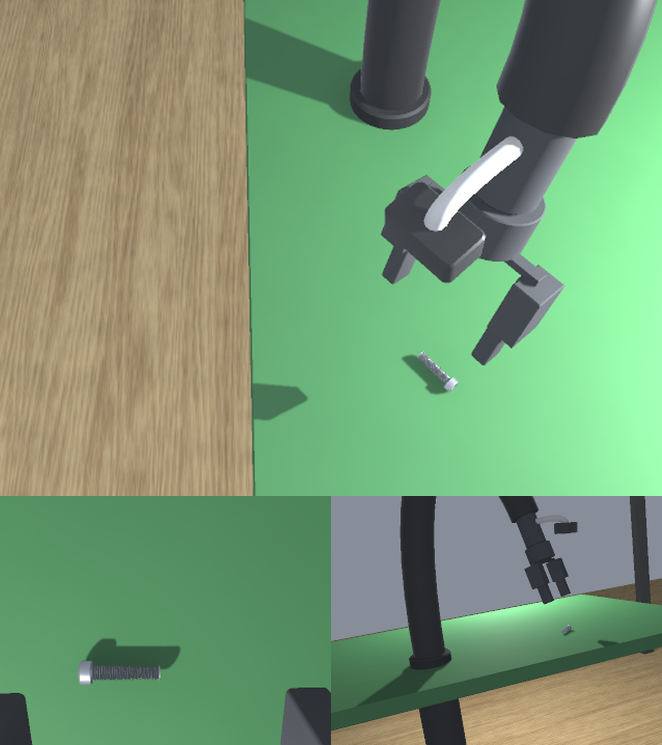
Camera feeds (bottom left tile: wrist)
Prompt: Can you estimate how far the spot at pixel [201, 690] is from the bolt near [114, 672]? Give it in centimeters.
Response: Straight line: 4.7 cm.

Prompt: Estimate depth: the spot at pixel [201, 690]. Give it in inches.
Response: That's 9.1 in.

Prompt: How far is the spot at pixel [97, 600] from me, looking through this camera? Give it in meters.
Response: About 0.229 m.

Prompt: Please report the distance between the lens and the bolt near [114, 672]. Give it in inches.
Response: It's 8.7 in away.

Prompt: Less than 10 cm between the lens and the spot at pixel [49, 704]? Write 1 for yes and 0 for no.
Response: 0

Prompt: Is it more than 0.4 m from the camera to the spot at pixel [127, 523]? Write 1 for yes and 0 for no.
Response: 0

